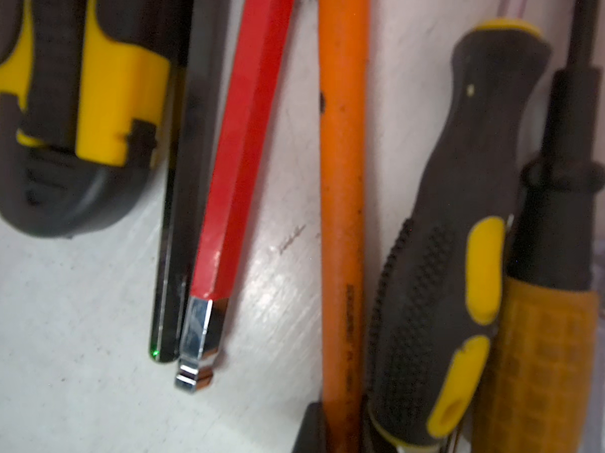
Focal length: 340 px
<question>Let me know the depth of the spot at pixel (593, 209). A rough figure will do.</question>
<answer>6 centimetres.</answer>
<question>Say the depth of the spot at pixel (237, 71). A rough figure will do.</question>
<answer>8 centimetres.</answer>
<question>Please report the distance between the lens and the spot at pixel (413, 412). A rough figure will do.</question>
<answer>7 centimetres.</answer>
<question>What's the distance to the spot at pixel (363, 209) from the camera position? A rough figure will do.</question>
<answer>8 centimetres.</answer>
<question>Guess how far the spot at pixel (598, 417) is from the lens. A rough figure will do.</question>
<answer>7 centimetres.</answer>
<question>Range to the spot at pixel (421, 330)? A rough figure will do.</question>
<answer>6 centimetres.</answer>
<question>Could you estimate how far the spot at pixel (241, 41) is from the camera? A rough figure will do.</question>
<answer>8 centimetres.</answer>
